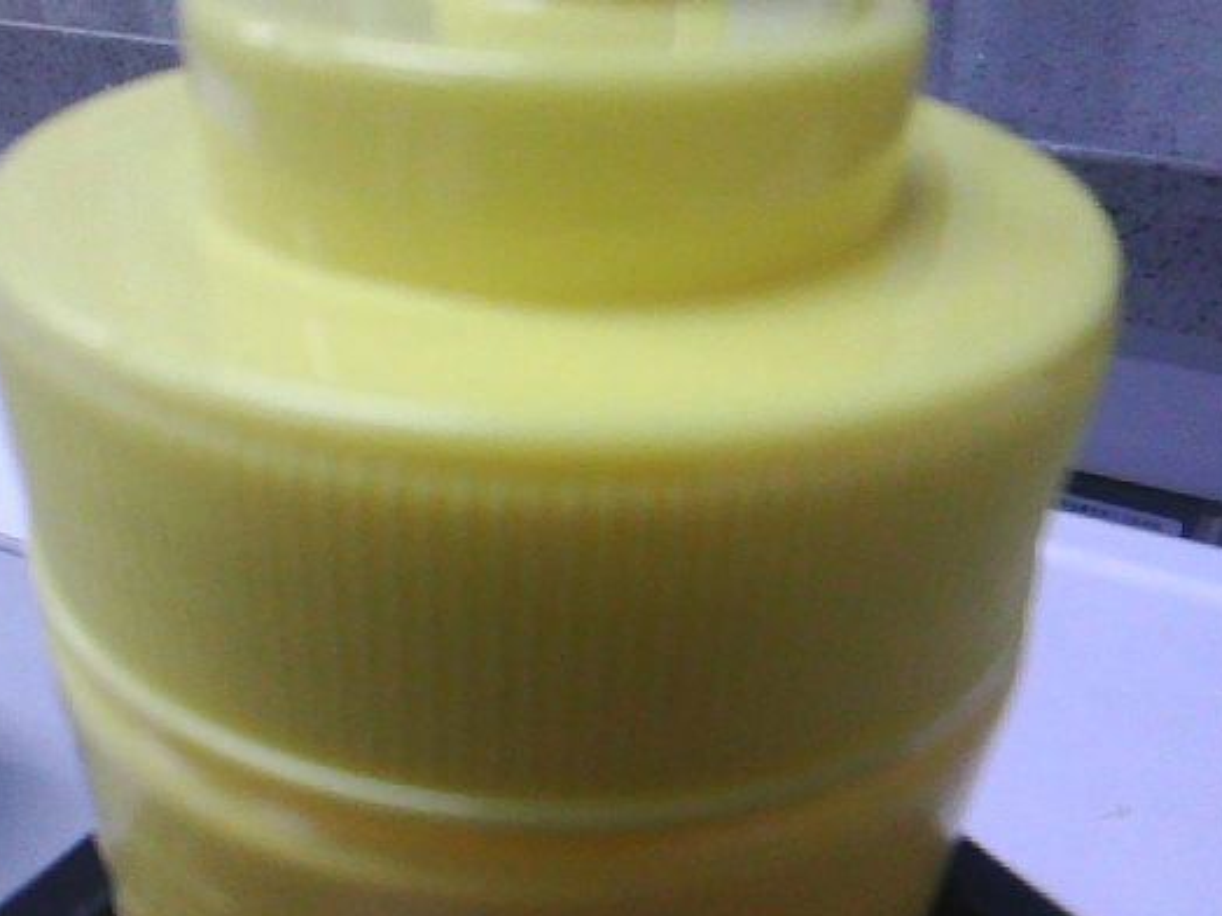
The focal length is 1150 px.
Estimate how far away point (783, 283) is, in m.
0.073
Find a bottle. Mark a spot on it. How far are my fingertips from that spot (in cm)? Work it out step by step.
Where the fingertips would meet: at (545, 849), depth ≈ 11.7 cm
Bottle: at (552, 403), depth ≈ 5.4 cm
Ahead = object depth − fingertip depth = 5.4 − 11.7 = -6.3 cm
Right of the fingertips ≈ -0.1 cm
Down from the fingertips ≈ -3.8 cm
Straight-line distance = √(ahead² + right² + down²) = √((-6.3)² + (-0.1)² + (-3.8)²) = 7.4 cm
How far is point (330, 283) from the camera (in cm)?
6.5
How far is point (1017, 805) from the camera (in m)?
0.236
